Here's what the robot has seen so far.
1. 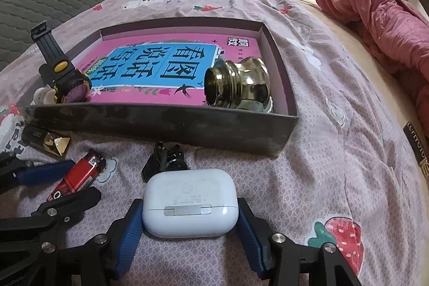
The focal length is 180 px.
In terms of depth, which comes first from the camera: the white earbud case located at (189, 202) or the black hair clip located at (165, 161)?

the white earbud case

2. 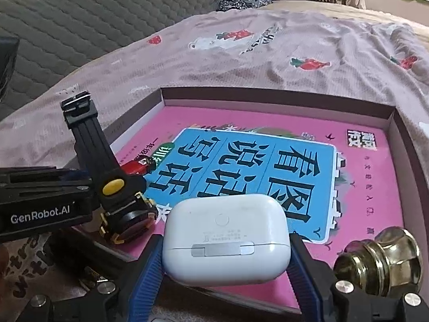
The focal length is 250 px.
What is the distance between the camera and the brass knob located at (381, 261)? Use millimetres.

87 millimeters

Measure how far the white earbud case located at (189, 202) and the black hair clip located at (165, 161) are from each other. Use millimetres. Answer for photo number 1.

36 millimeters

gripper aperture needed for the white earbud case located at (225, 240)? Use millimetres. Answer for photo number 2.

56 millimeters

